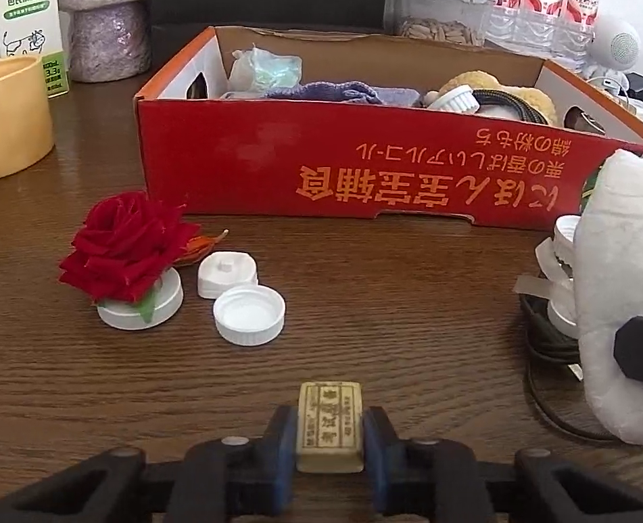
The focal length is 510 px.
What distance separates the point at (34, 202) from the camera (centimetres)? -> I'd estimate 29.9 cm.
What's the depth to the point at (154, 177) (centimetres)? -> Depth: 27.1 cm.
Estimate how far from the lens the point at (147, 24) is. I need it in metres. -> It's about 0.528 m away.
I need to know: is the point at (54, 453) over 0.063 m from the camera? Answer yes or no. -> Yes
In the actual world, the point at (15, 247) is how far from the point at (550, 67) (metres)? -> Just about 0.474 m.
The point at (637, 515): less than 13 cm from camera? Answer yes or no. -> Yes
